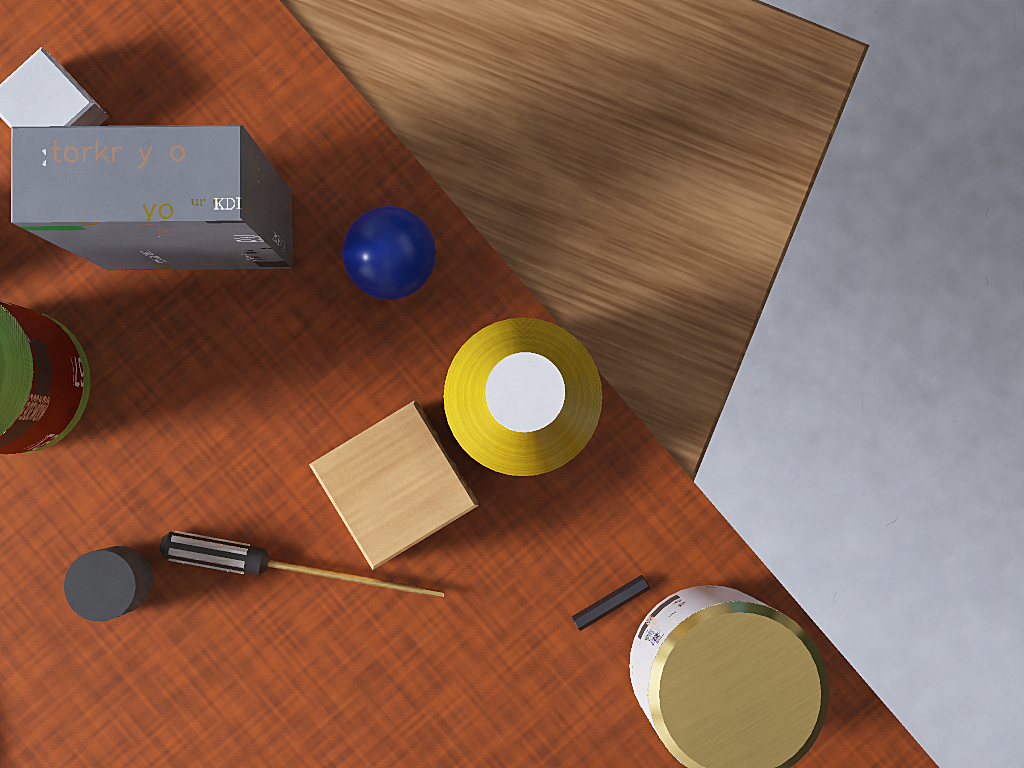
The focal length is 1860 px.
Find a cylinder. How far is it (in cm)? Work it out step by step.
Position in the image: (108, 583)
Edges: (97, 550), (119, 615)
Size in the image = √((119 - 97)² + (615 - 550)²) = 69 px
Physical size ≈ 3.0 cm
Depth = focal length × physical size / size in the image = 1860 × 3.0 / 69 = 80.9 cm
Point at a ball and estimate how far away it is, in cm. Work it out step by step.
Position in the image: (389, 253)
Edges: (356, 219), (422, 285)
Size in the image = √((422 - 356)² + (285 - 219)²) = 93 px
Physical size ≈ 4.2 cm
Depth = focal length × physical size / size in the image = 1860 × 4.2 / 93 = 84.0 cm
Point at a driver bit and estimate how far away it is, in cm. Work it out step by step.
Position in the image: (610, 602)
Edges: (576, 623), (646, 581)
Size in the image = √((646 - 576)² + (623 - 581)²) = 82 px
Physical size ≈ 3.8 cm
Depth = focal length × physical size / size in the image = 1860 × 3.8 / 82 = 86.2 cm
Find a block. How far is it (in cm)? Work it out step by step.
Position in the image: (394, 484)
Edges: (341, 516), (447, 452)
Size in the image = √((447 - 341)² + (516 - 452)²) = 124 px
Physical size ≈ 5.4 cm
Depth = focal length × physical size / size in the image = 1860 × 5.4 / 124 = 81.0 cm
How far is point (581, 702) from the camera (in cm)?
86.3
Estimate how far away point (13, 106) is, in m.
0.84
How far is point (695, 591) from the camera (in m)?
0.84
